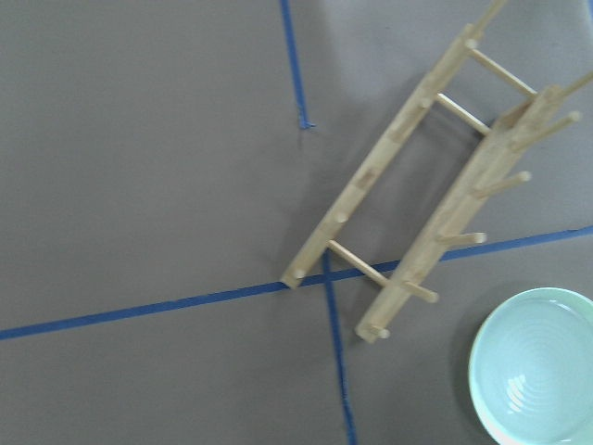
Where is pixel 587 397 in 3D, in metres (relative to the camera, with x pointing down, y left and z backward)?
(0.196, -0.330, -0.486)

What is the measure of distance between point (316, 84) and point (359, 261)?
214 millimetres

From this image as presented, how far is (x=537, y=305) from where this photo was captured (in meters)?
0.494

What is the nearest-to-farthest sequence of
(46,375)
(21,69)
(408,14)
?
(46,375) → (21,69) → (408,14)

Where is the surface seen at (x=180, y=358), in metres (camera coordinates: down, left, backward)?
(0.141, 0.123, -0.456)

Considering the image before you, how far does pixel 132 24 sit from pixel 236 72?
0.132 m

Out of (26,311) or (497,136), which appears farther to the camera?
(497,136)

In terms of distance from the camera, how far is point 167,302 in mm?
462

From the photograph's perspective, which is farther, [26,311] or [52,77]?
[52,77]

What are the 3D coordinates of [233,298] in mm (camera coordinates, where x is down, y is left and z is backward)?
(79, 69, -468)

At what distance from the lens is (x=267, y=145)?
49.4 centimetres

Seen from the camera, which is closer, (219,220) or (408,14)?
(219,220)

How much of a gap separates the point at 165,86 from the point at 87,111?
0.296 ft

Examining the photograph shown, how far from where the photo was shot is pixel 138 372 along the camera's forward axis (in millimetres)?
451

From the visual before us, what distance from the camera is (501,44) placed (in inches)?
21.18

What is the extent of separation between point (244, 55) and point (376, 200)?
0.756ft

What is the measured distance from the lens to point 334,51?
1.702ft

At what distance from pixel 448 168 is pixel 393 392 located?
0.263m

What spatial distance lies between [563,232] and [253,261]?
369 millimetres

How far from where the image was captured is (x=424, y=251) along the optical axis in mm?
448

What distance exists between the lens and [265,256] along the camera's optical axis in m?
0.477

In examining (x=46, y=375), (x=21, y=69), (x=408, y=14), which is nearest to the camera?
(x=46, y=375)

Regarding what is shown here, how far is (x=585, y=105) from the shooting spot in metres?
0.537
